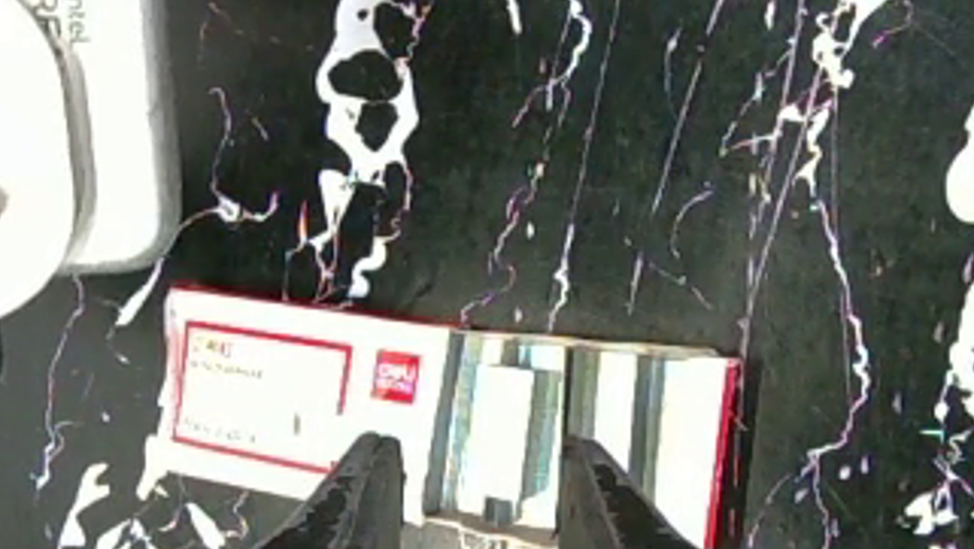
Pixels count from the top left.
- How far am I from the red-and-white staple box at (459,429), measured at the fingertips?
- 8.2 cm
